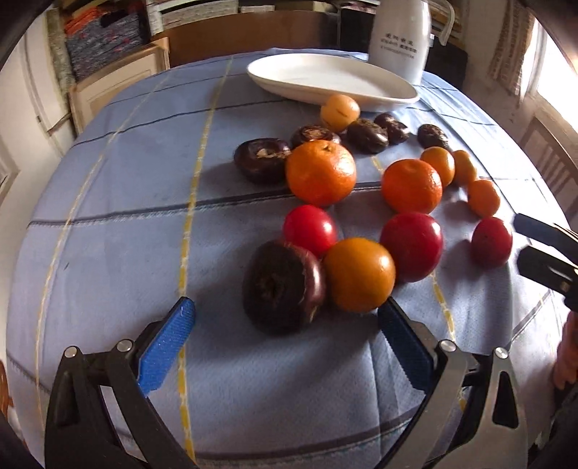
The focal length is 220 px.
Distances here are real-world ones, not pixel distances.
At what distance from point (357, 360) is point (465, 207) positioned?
17.3 centimetres

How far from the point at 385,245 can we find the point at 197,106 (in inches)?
11.59

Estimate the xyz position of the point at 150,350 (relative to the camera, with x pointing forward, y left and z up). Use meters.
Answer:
(0.064, 0.050, -0.042)

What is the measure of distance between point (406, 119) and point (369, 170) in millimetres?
158

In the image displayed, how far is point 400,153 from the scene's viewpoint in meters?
0.196

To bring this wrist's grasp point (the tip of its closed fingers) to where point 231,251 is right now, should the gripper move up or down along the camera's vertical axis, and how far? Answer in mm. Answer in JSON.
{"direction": "up", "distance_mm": 26}

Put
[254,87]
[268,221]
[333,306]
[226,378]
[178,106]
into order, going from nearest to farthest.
[226,378] < [333,306] < [268,221] < [178,106] < [254,87]

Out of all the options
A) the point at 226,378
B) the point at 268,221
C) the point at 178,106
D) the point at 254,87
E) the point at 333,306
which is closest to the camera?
the point at 226,378

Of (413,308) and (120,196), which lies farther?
(120,196)

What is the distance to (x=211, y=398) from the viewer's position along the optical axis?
0.286ft

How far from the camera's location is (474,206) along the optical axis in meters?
0.147

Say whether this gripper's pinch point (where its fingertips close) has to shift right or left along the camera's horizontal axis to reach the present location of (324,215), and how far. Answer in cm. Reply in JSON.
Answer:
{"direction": "right", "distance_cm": 2.2}

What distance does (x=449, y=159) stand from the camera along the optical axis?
5.91 inches

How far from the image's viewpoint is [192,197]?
0.161 metres

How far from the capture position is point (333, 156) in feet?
0.428

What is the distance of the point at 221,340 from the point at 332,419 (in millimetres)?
73

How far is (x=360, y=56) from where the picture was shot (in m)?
0.450

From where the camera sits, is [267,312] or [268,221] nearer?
[267,312]

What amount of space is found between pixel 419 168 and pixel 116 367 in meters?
0.193

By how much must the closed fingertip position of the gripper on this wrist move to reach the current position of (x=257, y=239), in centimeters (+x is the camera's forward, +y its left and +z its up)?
(1.0, 1.8, 3.3)

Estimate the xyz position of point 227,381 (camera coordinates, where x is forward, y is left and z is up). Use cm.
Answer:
(9.3, 3.0, -7.4)

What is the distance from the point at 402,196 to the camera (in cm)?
13.3

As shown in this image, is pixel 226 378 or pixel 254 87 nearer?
pixel 226 378

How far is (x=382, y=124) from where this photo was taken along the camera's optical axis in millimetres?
193

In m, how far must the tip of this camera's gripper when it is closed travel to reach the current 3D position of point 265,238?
0.038

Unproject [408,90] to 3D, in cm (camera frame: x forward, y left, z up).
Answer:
(25.1, -19.2, 23.0)

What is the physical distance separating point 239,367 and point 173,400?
0.148 ft
